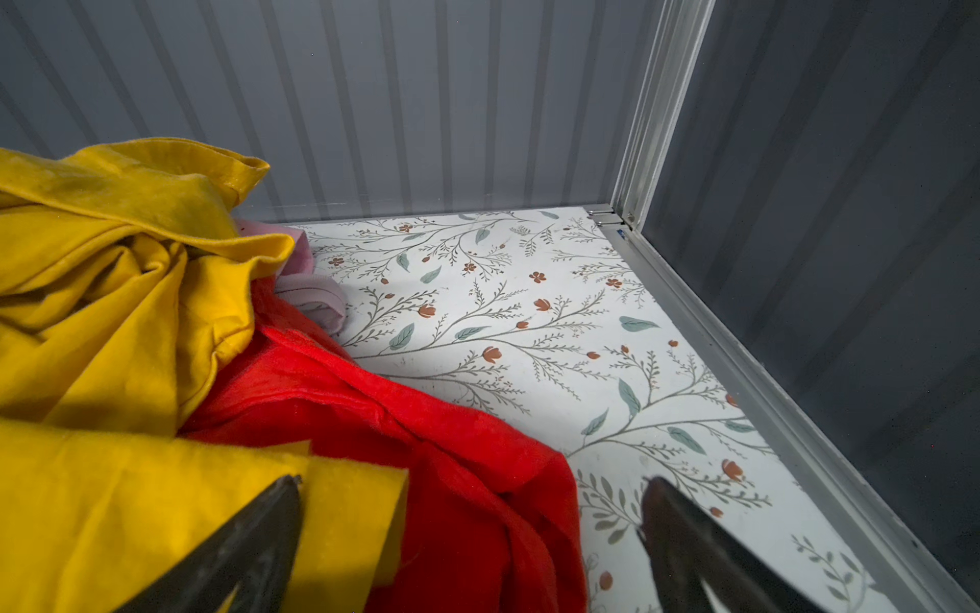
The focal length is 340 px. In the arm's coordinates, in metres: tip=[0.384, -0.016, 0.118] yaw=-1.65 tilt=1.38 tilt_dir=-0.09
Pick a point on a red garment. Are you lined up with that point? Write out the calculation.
Red garment: pixel (491, 554)
Where the gripper would land if it went straight down: (469, 563)
Offset right in the picture ≈ 0.009 m
Offset up in the picture ≈ 0.004 m
Picture right, in the arm's axes = (cos(yaw), sin(yaw)) = (cos(-1.65), sin(-1.65)) = (-0.079, -0.997)
Picture up, in the arm's axes = (-sin(yaw), cos(yaw)) = (0.997, -0.079)
Move = offset right × picture right + offset up × picture up = 0.009 × (-0.079, -0.997) + 0.004 × (0.997, -0.079) = (0.003, -0.009) m
New position = tip + move = (0.384, -0.016) + (0.003, -0.009) = (0.387, -0.025) m
Length of the move = √(0.003² + (-0.009)²) = 0.009 m
Lined up (within 0.02 m)? 0.009 < 0.02, so yes
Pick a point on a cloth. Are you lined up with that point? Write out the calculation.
Cloth: pixel (114, 501)
Where the gripper would land if it went straight down: (469, 563)
Offset right in the picture ≈ -0.093 m
Offset up in the picture ≈ -0.001 m
Picture right, in the arm's axes = (cos(yaw), sin(yaw)) = (cos(-1.65), sin(-1.65)) = (-0.079, -0.997)
Picture up, in the arm's axes = (-sin(yaw), cos(yaw)) = (0.997, -0.079)
Move = offset right × picture right + offset up × picture up = -0.093 × (-0.079, -0.997) + (-0.001) × (0.997, -0.079) = (0.006, 0.093) m
New position = tip + move = (0.384, -0.016) + (0.006, 0.093) = (0.390, 0.077) m
Length of the move = √(0.006² + 0.093²) = 0.093 m
Lined up (within 0.02 m)? 0.093 ≥ 0.02, so no
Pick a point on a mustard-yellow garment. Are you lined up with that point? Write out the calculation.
Mustard-yellow garment: pixel (130, 266)
Where the gripper would land if it went straight down: (469, 563)
Offset right in the picture ≈ -0.149 m
Offset up in the picture ≈ 0.085 m
Picture right, in the arm's axes = (cos(yaw), sin(yaw)) = (cos(-1.65), sin(-1.65)) = (-0.079, -0.997)
Picture up, in the arm's axes = (-sin(yaw), cos(yaw)) = (0.997, -0.079)
Move = offset right × picture right + offset up × picture up = -0.149 × (-0.079, -0.997) + 0.085 × (0.997, -0.079) = (0.097, 0.142) m
New position = tip + move = (0.384, -0.016) + (0.097, 0.142) = (0.481, 0.126) m
Length of the move = √(0.097² + 0.142²) = 0.172 m
Lined up (within 0.02 m)? 0.172 ≥ 0.02, so no
